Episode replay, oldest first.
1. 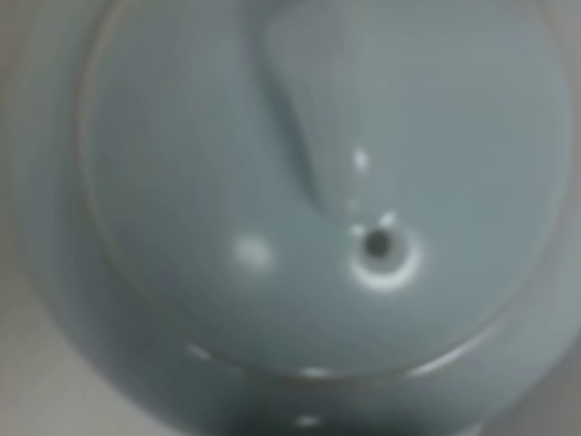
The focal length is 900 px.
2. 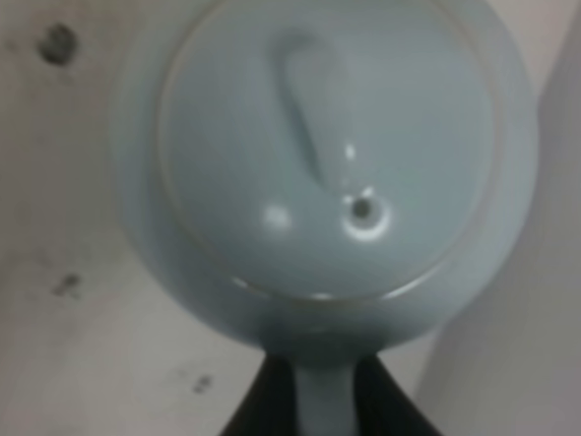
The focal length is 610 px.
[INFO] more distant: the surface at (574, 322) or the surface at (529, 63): surface at (574, 322)
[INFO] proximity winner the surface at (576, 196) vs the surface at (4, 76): surface at (4, 76)
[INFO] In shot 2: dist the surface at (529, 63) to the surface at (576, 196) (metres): 0.104
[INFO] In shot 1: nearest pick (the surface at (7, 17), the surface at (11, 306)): surface at (7, 17)
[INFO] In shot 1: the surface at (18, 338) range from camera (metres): 0.210
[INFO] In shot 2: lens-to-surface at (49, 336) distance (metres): 0.206
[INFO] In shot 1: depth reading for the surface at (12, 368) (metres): 0.214
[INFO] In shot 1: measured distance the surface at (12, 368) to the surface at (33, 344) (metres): 0.007
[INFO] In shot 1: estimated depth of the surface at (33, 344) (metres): 0.215
